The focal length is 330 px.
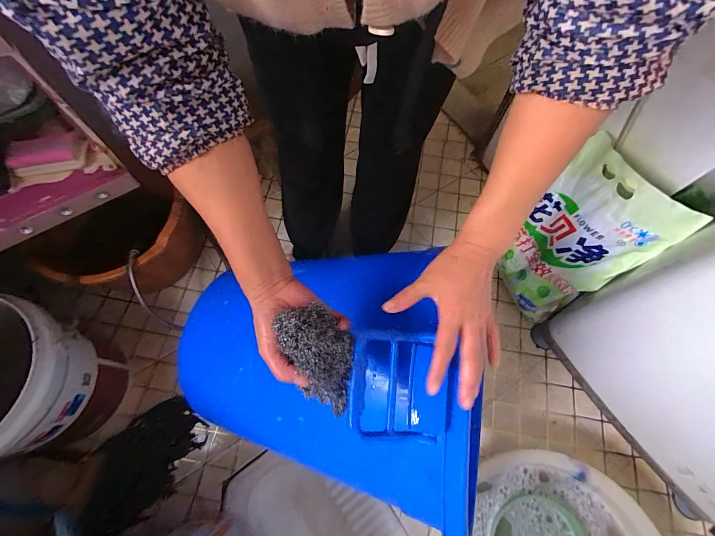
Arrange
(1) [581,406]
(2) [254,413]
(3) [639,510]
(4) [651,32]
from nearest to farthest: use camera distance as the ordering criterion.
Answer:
1. (4) [651,32]
2. (2) [254,413]
3. (3) [639,510]
4. (1) [581,406]

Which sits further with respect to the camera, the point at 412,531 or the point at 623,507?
the point at 412,531

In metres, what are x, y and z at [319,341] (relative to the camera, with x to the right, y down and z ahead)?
(-0.037, 0.072, 0.324)

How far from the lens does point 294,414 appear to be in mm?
505

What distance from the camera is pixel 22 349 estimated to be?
3.376 feet

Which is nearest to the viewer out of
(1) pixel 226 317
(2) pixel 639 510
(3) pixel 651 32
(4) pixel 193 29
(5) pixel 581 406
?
(3) pixel 651 32

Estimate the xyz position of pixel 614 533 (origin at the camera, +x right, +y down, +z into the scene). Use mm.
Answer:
(571, 591, 743)

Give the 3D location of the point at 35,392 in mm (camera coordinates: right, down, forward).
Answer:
(-577, 223, 597)

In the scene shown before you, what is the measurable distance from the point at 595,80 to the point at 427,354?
282mm

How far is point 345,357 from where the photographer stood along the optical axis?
33.6 cm

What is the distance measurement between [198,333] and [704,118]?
1.019 meters

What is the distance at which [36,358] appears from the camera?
1.978 ft

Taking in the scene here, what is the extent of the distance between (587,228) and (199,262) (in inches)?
41.70

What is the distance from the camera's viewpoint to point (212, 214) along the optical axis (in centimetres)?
31.1

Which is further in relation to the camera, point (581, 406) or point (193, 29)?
point (581, 406)

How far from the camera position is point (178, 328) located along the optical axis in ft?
3.284

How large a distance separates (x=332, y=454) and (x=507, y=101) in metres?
1.063

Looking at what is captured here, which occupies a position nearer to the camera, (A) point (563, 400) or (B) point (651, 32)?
(B) point (651, 32)

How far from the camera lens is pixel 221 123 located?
282 mm

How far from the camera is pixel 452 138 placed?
122.5 cm

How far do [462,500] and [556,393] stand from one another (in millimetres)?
728

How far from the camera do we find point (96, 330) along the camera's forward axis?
109.4cm

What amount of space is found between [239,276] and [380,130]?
415mm
